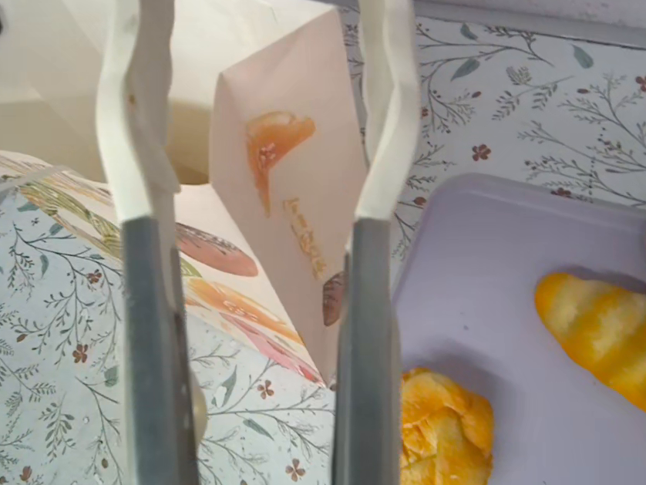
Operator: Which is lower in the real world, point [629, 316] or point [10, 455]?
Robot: point [10, 455]
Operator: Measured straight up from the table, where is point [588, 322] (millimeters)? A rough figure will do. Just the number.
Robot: 38
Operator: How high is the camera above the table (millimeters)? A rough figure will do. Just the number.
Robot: 413
